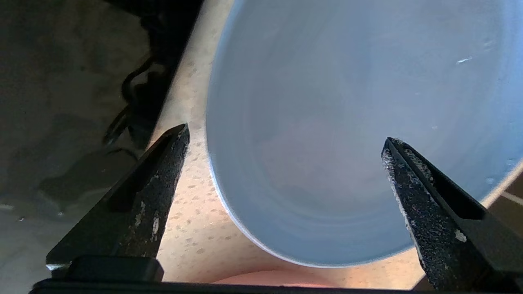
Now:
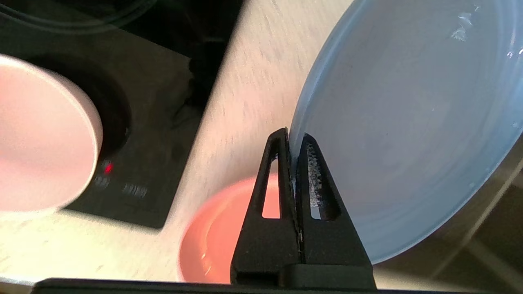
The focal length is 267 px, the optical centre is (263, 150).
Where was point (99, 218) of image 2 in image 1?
out of view
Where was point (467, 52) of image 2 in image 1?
out of view
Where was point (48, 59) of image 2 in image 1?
out of view
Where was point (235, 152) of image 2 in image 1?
[201, 239]
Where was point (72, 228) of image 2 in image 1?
out of view
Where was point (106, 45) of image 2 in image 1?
out of view
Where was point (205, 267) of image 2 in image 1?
out of view
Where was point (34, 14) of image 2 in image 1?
out of view
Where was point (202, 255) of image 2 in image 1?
out of view
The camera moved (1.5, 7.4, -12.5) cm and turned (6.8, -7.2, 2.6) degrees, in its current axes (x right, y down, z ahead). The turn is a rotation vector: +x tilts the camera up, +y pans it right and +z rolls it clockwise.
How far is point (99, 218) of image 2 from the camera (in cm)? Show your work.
Match in image 1: out of view, so can't triangulate
Depth by eye ≈ 28.4 cm
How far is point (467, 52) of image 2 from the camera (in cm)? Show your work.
Match in image 1: out of view, so can't triangulate
Depth by eye ≈ 17.8 cm
